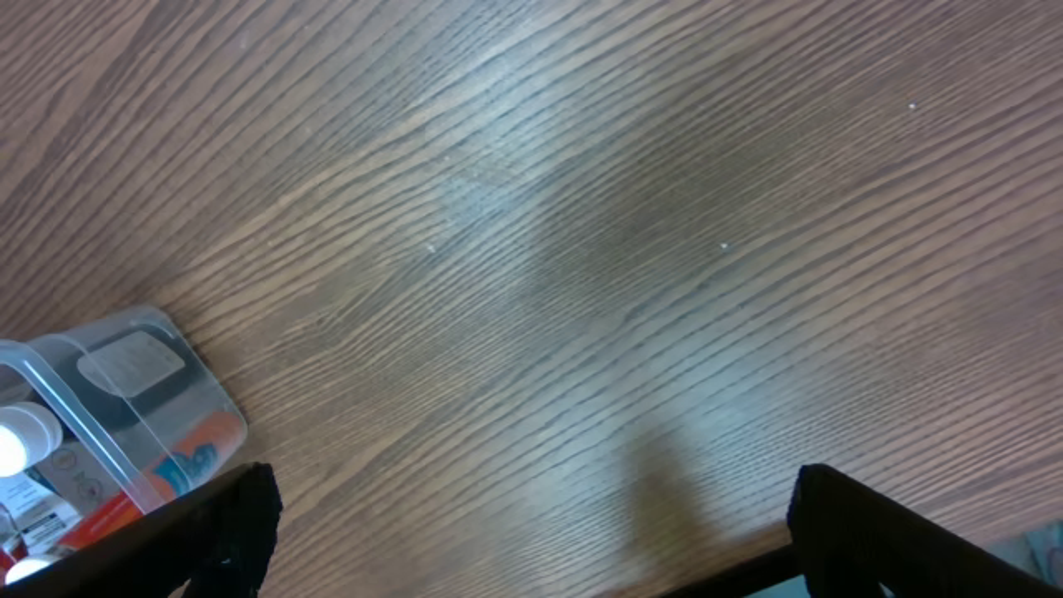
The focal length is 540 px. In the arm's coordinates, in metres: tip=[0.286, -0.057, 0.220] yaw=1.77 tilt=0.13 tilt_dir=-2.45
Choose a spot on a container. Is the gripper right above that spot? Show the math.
Container: pixel (117, 372)
Where the gripper would land: (553, 233)
Offset right in the picture ≈ -0.239 m
Offset up in the picture ≈ -0.071 m
Picture right, in the arm's axes = (cos(yaw), sin(yaw)) = (cos(1.77), sin(1.77)) = (-0.198, 0.980)
Picture up, in the arm's axes = (-sin(yaw), cos(yaw)) = (-0.980, -0.198)
Move = offset right * picture right + offset up * picture up = -0.239 * (-0.198, 0.980) + (-0.071) * (-0.980, -0.198) = (0.117, -0.220) m
New position = tip + move = (0.286, -0.057) + (0.117, -0.220) = (0.403, -0.277) m
Distance to move = sqrt(0.117^2 + (-0.220)^2) = 0.249 m
Lined up (within 0.02 m)? 0.249 >= 0.02, so no
